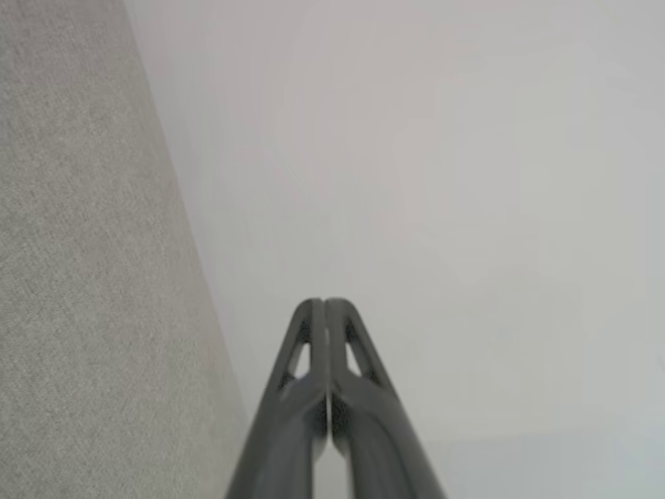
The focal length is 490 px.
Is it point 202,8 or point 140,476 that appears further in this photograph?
point 202,8

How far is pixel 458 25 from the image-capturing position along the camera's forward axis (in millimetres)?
487

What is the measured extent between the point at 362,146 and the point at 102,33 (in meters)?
0.321

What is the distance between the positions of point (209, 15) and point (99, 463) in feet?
1.445

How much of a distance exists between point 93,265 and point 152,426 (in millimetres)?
113

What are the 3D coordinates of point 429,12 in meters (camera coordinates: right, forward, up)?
(0.098, 0.485, 0.241)

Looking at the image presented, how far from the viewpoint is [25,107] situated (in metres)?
0.217

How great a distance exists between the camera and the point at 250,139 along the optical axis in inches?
22.73

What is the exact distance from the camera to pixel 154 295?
32.7 cm

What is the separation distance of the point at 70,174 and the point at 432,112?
395 millimetres

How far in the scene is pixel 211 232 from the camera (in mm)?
650

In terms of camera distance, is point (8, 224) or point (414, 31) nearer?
point (8, 224)

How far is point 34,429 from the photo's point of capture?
0.671 feet

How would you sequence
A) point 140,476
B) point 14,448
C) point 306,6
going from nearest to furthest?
point 14,448, point 140,476, point 306,6

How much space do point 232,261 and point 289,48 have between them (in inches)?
11.66

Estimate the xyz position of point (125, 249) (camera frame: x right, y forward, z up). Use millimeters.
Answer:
(-125, 292, 1)

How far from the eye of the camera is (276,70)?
0.532m

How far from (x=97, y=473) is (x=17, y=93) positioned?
0.187 m

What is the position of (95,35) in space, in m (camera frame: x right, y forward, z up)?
(-0.145, 0.290, 0.132)

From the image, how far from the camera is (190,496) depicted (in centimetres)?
35.2

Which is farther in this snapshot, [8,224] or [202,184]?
[202,184]

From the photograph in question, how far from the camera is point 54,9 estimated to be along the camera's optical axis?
248mm

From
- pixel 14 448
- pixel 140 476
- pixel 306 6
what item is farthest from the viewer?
pixel 306 6
